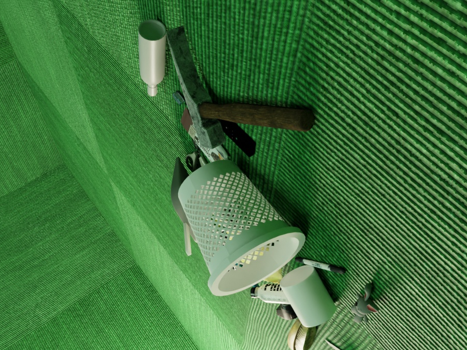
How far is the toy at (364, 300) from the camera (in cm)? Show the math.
Opposite edges: (366, 283), (366, 323)
Actual size across the line of sight ~ 6.5 cm
Size in pixels = 323 - 283 = 40 px
Focal length ~ 470 px
Distance = focal length * actual size / size in pixels = 470 * 6.5 / 40 = 76.4 cm
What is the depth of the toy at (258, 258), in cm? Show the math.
Opposite edges: (222, 271), (289, 257)
Actual size across the line of sight ~ 15.0 cm
Size in pixels = sqrt((289 - 222)**2 + (271 - 257)**2) = 68 px
Distance = focal length * actual size / size in pixels = 470 * 15.0 / 68 = 103.7 cm
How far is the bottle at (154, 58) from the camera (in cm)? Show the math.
Opposite edges: (152, 19), (152, 96)
Actual size across the line of sight ~ 15.5 cm
Size in pixels = 96 - 19 = 77 px
Distance = focal length * actual size / size in pixels = 470 * 15.5 / 77 = 94.6 cm
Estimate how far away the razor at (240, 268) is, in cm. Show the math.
Opposite edges: (209, 281), (265, 262)
Actual size across the line of sight ~ 13.6 cm
Size in pixels = sqrt((265 - 209)**2 + (281 - 262)**2) = 59 px
Distance = focal length * actual size / size in pixels = 470 * 13.6 / 59 = 108.3 cm
